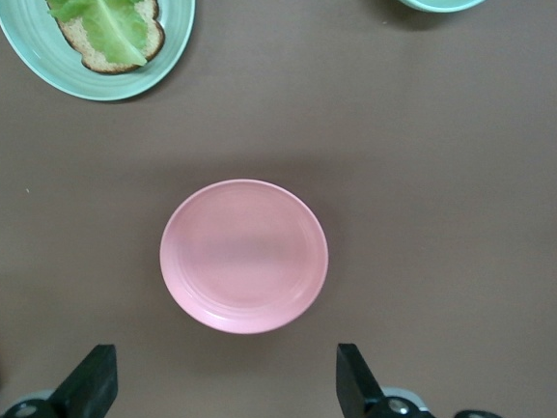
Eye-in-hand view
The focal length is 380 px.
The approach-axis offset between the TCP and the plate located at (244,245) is 298 mm.
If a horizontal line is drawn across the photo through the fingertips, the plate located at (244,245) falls above it.
